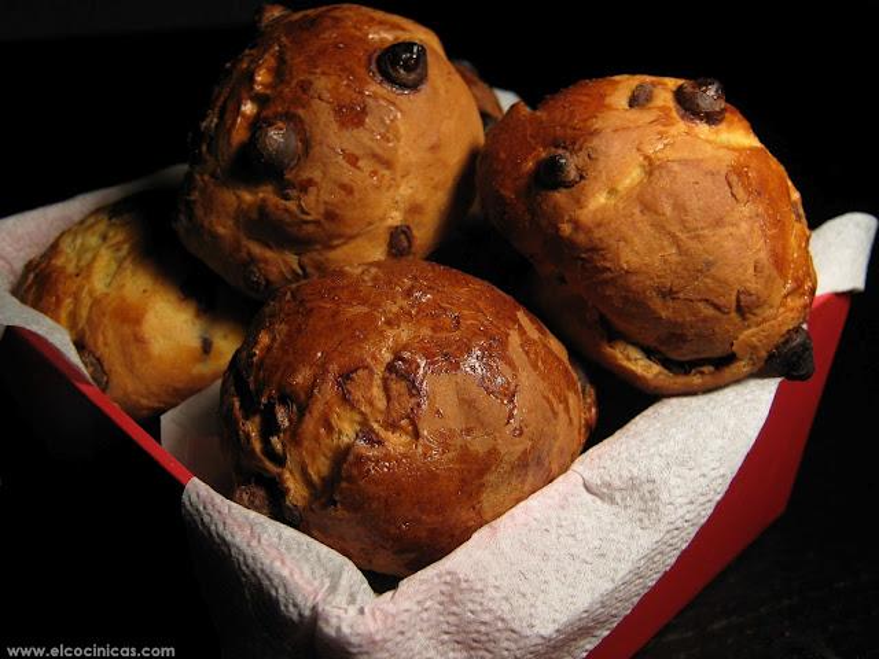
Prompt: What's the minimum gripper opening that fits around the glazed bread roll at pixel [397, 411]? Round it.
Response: 6 centimetres, roughly.

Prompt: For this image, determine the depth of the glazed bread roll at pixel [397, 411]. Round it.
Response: The depth is 31 centimetres.

